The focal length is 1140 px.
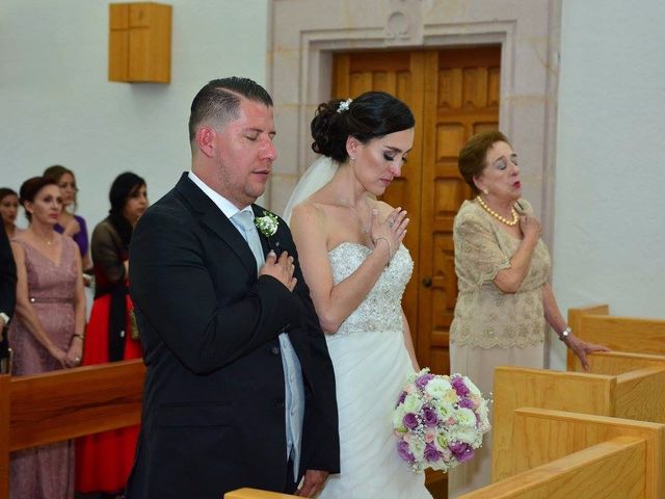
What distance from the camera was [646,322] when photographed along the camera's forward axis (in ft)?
18.7

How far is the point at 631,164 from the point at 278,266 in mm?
4135

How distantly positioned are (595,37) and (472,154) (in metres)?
1.91

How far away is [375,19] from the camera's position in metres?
7.25

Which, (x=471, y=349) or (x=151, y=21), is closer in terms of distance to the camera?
(x=471, y=349)

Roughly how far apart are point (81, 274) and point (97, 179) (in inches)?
90.1

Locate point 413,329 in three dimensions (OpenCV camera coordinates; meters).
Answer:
(0.52, 0.51, 7.36)

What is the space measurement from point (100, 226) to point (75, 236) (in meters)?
1.67

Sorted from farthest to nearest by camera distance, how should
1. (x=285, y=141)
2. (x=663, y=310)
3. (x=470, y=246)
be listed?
(x=285, y=141) → (x=663, y=310) → (x=470, y=246)

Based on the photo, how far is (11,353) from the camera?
550cm

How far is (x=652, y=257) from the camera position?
6387 millimetres

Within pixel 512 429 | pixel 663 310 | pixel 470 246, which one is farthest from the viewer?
pixel 663 310

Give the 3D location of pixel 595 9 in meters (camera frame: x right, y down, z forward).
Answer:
(1.51, -1.37, 6.55)

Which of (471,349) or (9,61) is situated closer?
(471,349)

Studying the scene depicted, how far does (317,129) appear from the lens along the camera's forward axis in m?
3.86

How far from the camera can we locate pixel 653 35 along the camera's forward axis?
6387 millimetres

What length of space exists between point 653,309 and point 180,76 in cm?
363

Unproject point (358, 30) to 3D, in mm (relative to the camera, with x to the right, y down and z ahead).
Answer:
(170, -1403, 7324)

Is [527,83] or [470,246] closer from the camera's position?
[470,246]

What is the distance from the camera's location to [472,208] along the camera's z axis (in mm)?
5016

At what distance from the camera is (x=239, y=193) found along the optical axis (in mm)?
2857

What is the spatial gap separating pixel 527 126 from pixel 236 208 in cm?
405

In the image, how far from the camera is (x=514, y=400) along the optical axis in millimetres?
3760
